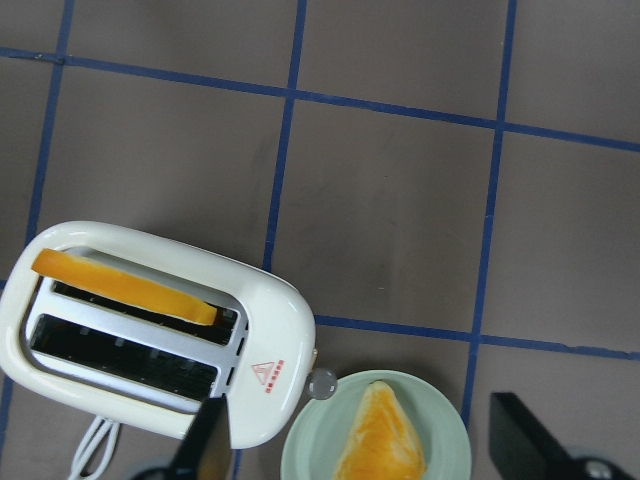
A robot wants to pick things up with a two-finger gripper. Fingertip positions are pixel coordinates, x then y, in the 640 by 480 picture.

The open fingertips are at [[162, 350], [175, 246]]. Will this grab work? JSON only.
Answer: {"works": true}

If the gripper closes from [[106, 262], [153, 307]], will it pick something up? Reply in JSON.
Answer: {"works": false, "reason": "too_narrow"}

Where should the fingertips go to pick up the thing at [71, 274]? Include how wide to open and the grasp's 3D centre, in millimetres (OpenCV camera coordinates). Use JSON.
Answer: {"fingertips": [[117, 315], [142, 254]], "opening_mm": 40, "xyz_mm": [-118, 27, 285]}

